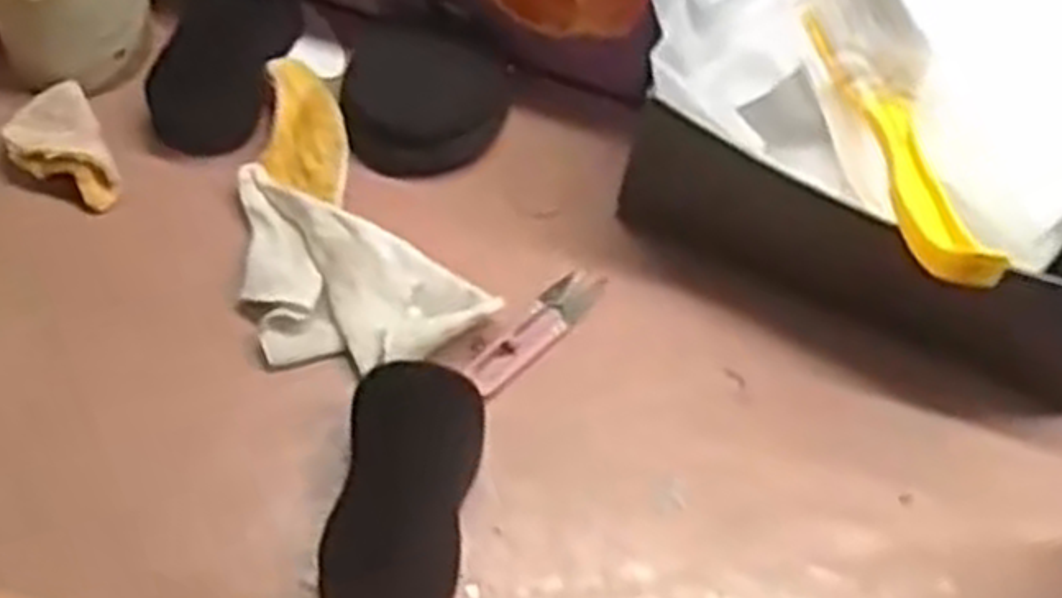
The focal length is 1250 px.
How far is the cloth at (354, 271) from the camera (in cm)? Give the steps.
Edge pixels: (238, 179), (501, 310)
True span ≈ 15.4 cm
Span in the image = √((501 − 238)² + (310 − 179)²) = 294 px
Distance from the camera = focal length × true span ÷ span in the image = 1250 × 15.4 ÷ 294 = 65.5 cm
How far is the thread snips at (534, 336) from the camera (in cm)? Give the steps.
Edge pixels: (474, 389), (596, 275)
True span ≈ 8.7 cm
Span in the image = √((596 − 474)² + (389 − 275)²) = 167 px
Distance from the camera = focal length × true span ÷ span in the image = 1250 × 8.7 ÷ 167 = 65.1 cm
